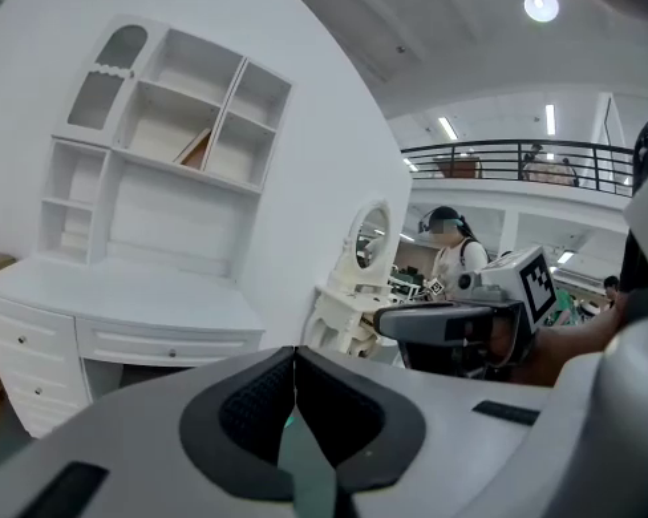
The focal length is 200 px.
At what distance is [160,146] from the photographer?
2.386ft

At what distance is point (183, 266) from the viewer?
96.0 centimetres

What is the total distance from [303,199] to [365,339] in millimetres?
1100

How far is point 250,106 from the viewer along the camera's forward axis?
95.6cm

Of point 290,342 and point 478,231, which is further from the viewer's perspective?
point 478,231

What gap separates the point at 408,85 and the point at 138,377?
6.569 meters

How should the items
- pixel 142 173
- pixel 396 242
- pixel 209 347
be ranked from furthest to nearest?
pixel 396 242, pixel 142 173, pixel 209 347

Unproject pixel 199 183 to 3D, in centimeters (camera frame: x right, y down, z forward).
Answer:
(-66.7, -41.1, 91.8)

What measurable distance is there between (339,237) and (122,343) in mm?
1515

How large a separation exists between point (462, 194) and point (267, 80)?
12.920 feet

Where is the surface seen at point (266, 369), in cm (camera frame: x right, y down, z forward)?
(-2.3, 4.6, 7.5)

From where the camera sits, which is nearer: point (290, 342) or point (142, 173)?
point (142, 173)

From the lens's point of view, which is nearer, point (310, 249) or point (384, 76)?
point (310, 249)

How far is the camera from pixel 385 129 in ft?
5.718

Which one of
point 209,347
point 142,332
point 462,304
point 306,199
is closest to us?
point 462,304

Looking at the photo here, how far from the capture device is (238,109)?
0.918 meters

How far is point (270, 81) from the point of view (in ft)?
2.726

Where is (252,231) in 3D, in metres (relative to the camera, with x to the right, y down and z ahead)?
(-0.347, -0.134, 0.937)

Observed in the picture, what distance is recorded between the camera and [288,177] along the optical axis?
4.010 feet

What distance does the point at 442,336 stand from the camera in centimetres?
15.7

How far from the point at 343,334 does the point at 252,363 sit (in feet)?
4.453

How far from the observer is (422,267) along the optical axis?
5.867m

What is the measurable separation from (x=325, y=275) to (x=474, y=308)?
151.9 cm
